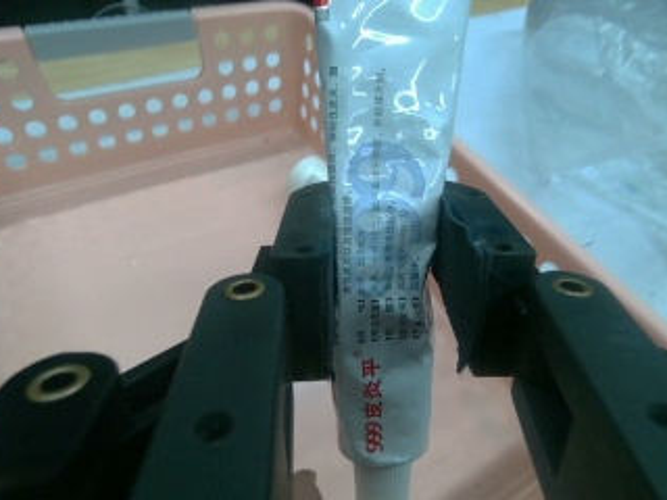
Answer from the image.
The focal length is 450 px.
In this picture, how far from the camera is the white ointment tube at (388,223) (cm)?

9.0cm.

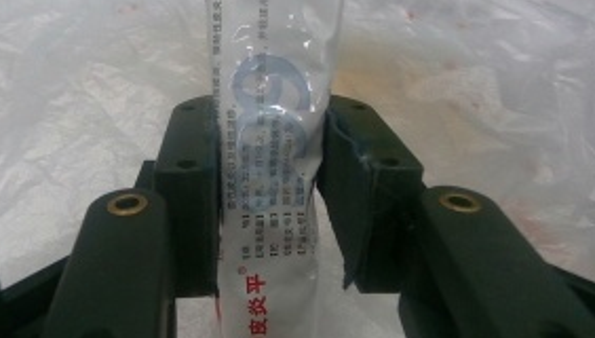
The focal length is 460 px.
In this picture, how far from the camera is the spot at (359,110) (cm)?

10.2cm.

